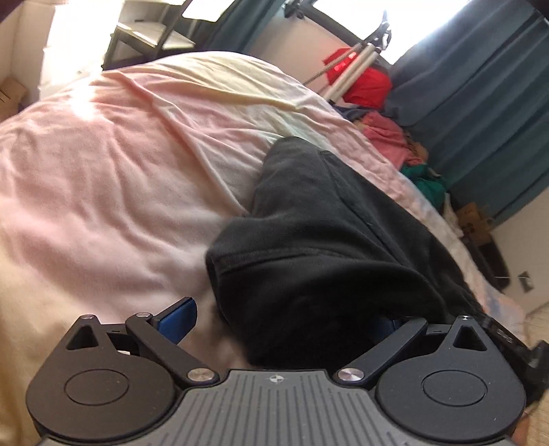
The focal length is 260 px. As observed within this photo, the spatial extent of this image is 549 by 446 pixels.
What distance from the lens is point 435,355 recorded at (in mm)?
61

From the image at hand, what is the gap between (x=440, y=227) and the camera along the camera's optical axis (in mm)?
730

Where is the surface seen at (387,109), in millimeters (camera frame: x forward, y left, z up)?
(1366, -700, 830)

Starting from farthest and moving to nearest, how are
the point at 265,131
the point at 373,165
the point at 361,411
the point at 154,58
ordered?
1. the point at 154,58
2. the point at 373,165
3. the point at 265,131
4. the point at 361,411

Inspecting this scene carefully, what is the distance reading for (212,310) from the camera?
6.96 inches

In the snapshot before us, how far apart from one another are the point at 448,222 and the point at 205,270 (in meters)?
1.610

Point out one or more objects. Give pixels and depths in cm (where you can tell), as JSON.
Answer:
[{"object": "dark chair", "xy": [148, 38], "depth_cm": 86.1}, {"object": "black garment", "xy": [323, 240]}]

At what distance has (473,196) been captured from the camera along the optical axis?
1.619 m

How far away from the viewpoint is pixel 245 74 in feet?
1.438

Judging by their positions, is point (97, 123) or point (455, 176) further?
point (455, 176)

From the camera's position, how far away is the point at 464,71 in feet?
3.504

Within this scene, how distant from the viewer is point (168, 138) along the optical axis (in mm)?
230

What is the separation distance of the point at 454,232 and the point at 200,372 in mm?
1738

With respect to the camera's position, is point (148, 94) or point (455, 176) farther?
point (455, 176)

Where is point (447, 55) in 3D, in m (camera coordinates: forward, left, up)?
(1.046, -1.099, 1.194)

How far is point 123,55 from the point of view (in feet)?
4.055

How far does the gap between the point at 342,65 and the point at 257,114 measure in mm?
1148

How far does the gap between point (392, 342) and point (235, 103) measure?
387 mm
